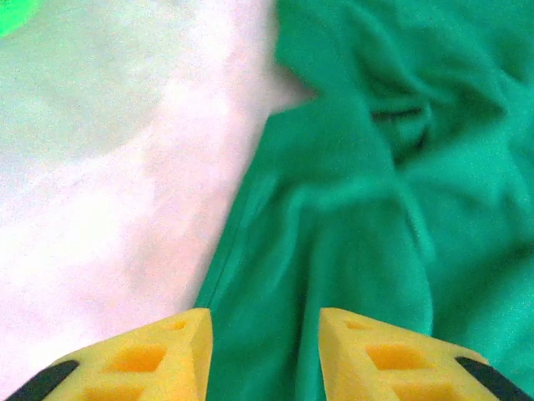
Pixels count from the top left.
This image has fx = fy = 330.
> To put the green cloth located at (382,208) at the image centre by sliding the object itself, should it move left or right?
left
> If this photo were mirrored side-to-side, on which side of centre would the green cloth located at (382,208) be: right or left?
left
